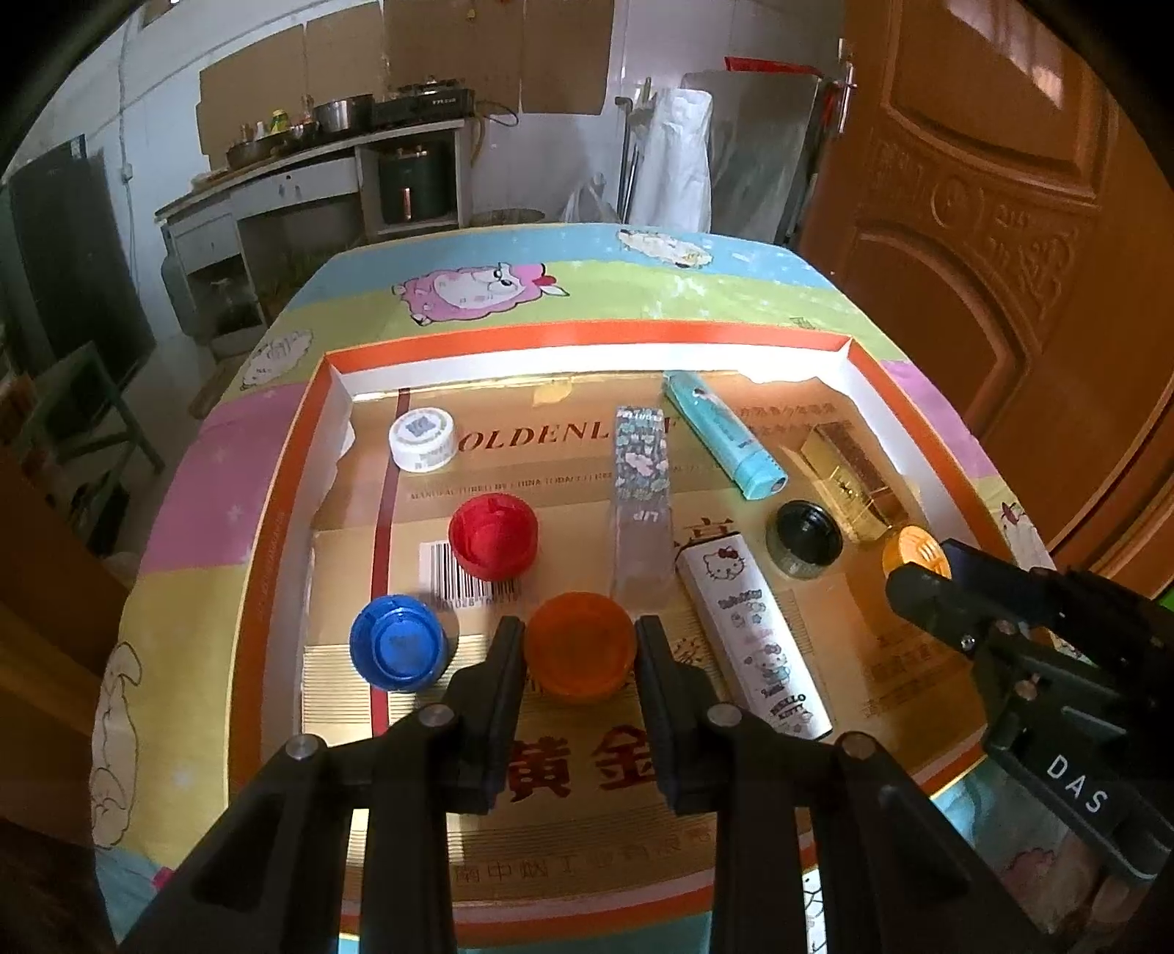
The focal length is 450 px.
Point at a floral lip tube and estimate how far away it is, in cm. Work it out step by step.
Location: (641, 499)
Endpoints: (614, 509), (670, 510)
Size in pixels = sqrt((670 - 614)^2 + (510 - 509)^2) = 56 px
True size ≈ 1.9 cm
Distance from the camera = focal length * true size / size in pixels = 450 * 1.9 / 56 = 15.3 cm
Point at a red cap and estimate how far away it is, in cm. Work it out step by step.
Location: (492, 532)
Endpoints: (493, 492), (493, 583)
Size in pixels = 583 - 492 = 91 px
True size ≈ 3.2 cm
Distance from the camera = focal length * true size / size in pixels = 450 * 3.2 / 91 = 15.8 cm
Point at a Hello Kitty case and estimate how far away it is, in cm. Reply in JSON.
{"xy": [755, 646], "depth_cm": 12.9}
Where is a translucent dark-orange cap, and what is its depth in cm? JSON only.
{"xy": [580, 646], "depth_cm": 11.2}
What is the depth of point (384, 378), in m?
0.203
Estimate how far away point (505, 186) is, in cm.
143.9
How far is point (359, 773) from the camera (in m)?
0.065
